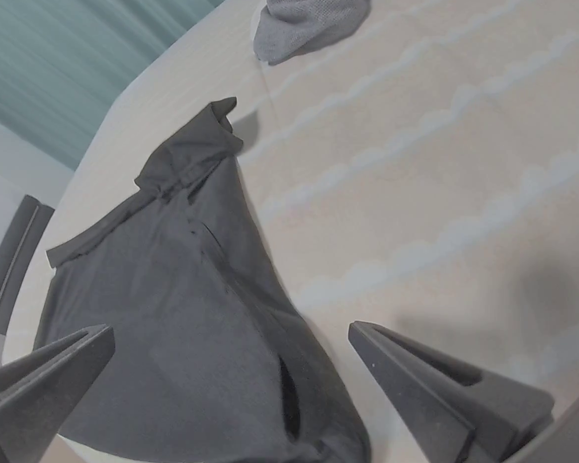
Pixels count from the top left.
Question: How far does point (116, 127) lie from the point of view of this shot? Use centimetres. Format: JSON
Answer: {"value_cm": 69.6}

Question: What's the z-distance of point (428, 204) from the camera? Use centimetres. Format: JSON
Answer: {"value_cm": 14.9}

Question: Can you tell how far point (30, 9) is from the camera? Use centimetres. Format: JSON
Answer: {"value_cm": 67.2}

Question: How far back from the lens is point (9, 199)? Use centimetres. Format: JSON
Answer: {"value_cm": 139.7}

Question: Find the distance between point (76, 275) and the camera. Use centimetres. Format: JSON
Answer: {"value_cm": 32.7}

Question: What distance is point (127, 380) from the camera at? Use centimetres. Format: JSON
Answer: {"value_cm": 17.9}

